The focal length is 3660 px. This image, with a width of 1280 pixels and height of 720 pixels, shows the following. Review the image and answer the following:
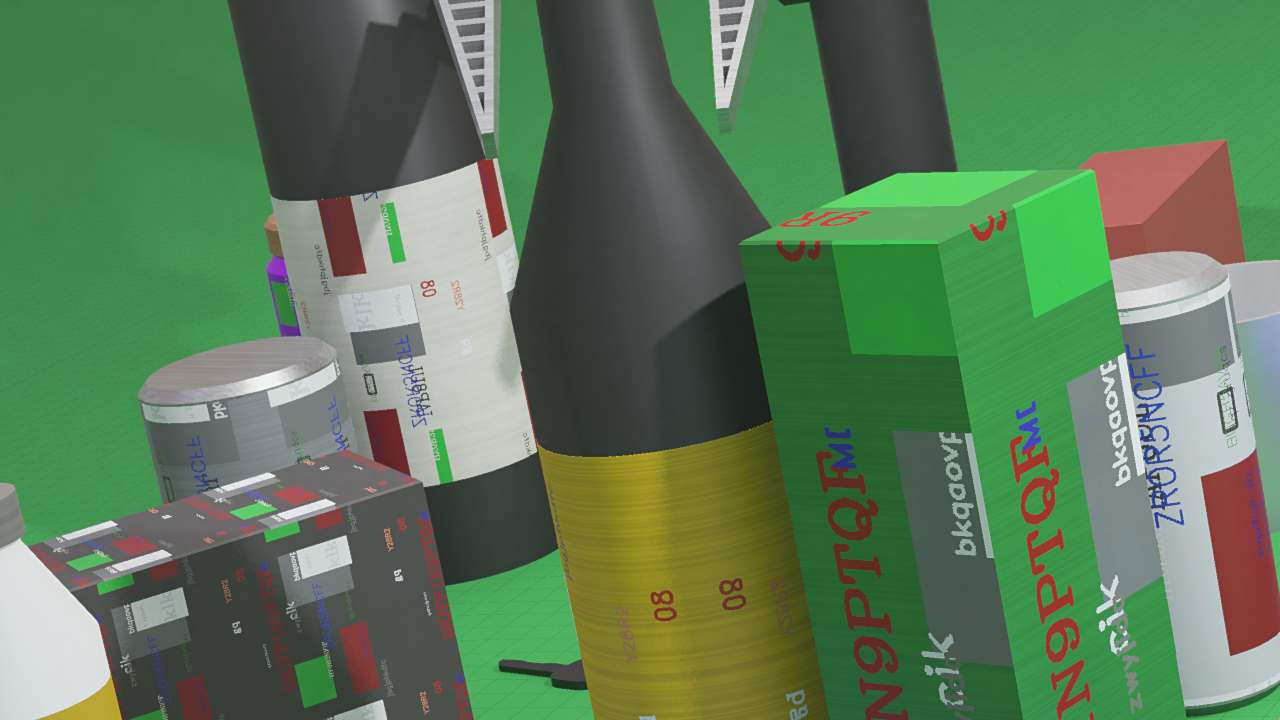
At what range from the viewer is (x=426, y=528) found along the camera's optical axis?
1163 millimetres

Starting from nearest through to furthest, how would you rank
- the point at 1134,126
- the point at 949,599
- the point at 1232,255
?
the point at 949,599 < the point at 1232,255 < the point at 1134,126

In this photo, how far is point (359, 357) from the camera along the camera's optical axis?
1381 mm

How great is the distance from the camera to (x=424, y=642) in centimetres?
116.8

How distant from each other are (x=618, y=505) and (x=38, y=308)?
1.206 metres

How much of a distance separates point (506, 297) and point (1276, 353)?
12.15 inches

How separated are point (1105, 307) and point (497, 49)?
1.366 feet

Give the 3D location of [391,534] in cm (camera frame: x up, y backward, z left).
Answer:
(-5.5, -115.8, 7.9)

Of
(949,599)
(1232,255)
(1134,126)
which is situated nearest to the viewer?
(949,599)

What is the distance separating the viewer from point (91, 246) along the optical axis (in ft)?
7.439

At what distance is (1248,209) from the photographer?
68.90 inches

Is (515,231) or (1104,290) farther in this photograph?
(515,231)

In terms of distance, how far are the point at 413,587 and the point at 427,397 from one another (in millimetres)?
224

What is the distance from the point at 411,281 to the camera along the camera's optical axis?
137.0cm

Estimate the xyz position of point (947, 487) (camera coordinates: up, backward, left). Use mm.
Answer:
(-31, -885, -74)

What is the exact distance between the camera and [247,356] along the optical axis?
1.341m

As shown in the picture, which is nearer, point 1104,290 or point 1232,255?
point 1104,290

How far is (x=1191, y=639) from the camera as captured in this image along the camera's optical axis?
3.597 feet

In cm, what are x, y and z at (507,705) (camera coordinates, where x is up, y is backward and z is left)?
(-11.8, -124.4, 4.5)

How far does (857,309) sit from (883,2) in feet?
2.452

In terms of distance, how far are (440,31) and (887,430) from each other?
0.510 meters

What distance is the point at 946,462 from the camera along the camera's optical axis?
2.898 ft
